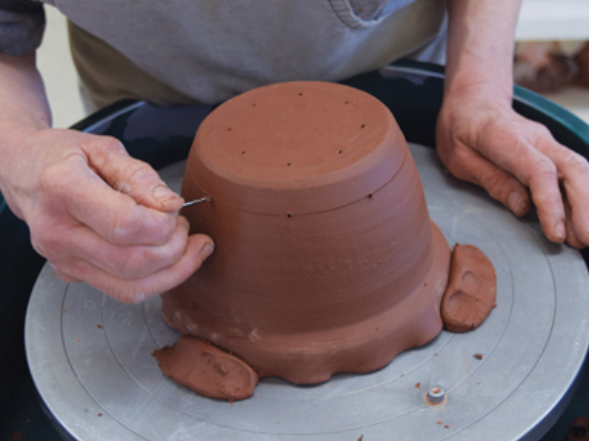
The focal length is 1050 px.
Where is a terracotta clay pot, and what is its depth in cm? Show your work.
Location: (308, 235)
Edges: (277, 85), (339, 371)
Size in the image = sqrt((339 - 277)^2 + (371 - 85)^2) = 293 px
Physical size ≈ 18.5 cm
Depth = focal length * physical size / size in the image = 1050 * 18.5 / 293 = 66.3 cm
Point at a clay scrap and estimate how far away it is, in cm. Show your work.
Location: (206, 369)
Edges: (156, 351), (254, 387)
Size in the image = sqrt((254 - 156)^2 + (387 - 351)^2) = 104 px
Physical size ≈ 6.7 cm
Depth = focal length * physical size / size in the image = 1050 * 6.7 / 104 = 67.6 cm
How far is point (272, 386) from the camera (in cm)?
67.7
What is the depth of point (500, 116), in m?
0.79
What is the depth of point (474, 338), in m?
0.69
